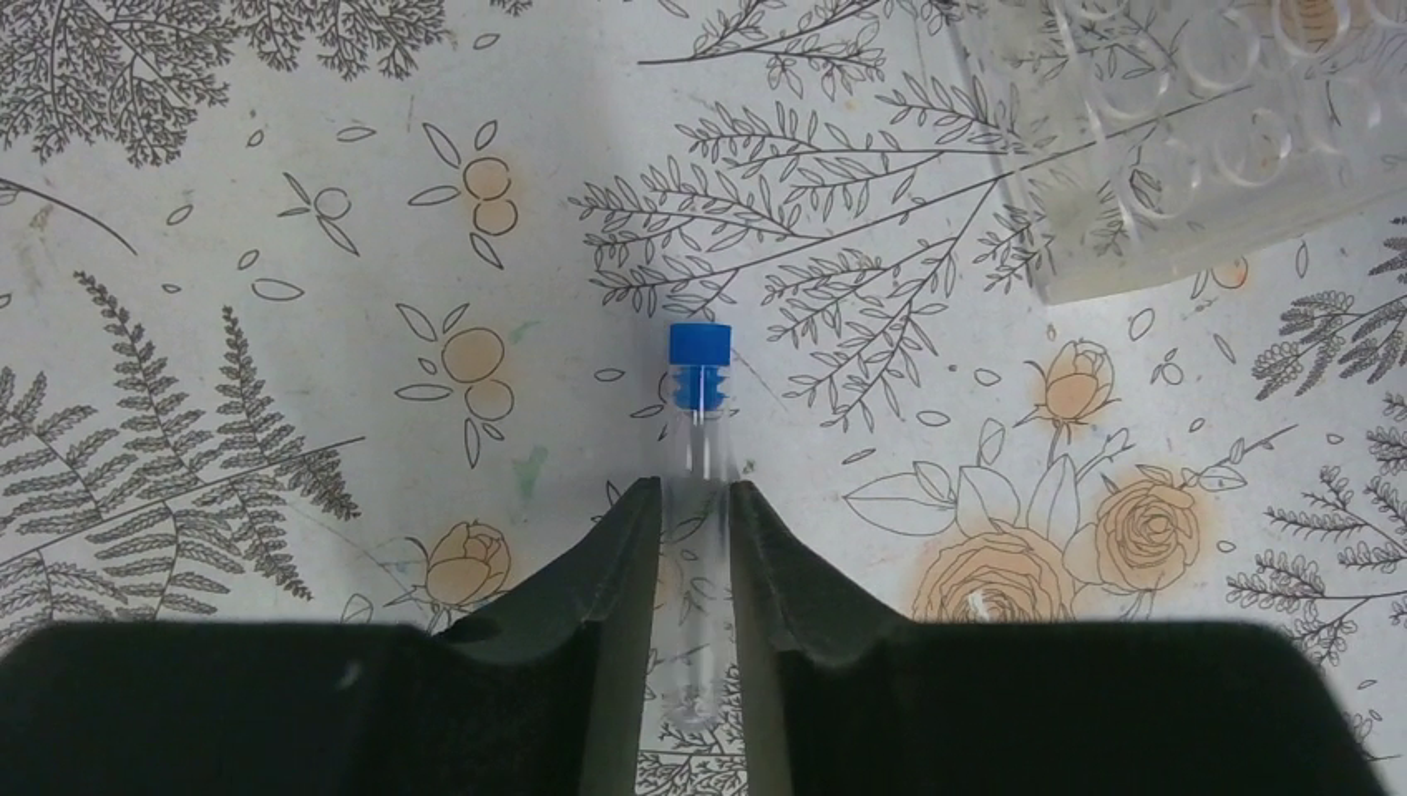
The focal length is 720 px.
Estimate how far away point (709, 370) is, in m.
0.147
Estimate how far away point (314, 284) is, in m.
0.144
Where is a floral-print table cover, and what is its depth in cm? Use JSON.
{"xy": [374, 211], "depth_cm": 14.5}
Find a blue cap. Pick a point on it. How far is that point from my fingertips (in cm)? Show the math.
Where the fingertips would meet: at (696, 495), depth: about 14.9 cm
Blue cap: at (701, 340), depth: about 14.5 cm
Ahead = object depth - fingertip depth = 14.5 - 14.9 = -0.4 cm
Right of the fingertips: about 0.1 cm
Down from the fingertips: about -3.2 cm
Total distance = sqrt(ahead^2 + right^2 + down^2) = sqrt((-0.4)^2 + 0.1^2 + (-3.2)^2) = 3.2 cm
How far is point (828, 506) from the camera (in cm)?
15.7
